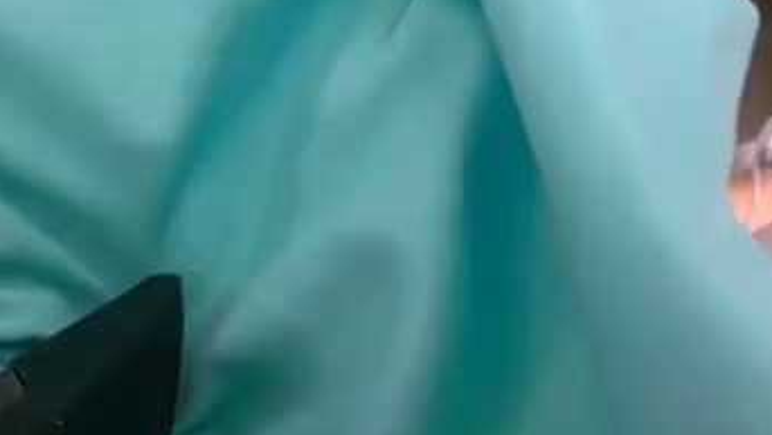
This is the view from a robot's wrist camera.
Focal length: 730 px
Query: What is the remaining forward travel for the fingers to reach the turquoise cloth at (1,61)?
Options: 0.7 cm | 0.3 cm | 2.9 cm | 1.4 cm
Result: 2.9 cm
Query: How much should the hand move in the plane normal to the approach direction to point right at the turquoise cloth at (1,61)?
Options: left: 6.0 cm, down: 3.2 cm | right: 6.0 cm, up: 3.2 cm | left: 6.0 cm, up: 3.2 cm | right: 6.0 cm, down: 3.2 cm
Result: left: 6.0 cm, up: 3.2 cm
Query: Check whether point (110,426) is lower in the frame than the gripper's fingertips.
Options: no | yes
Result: yes
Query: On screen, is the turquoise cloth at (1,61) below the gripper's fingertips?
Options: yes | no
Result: no
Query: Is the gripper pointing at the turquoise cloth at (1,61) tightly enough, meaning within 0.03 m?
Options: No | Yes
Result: No
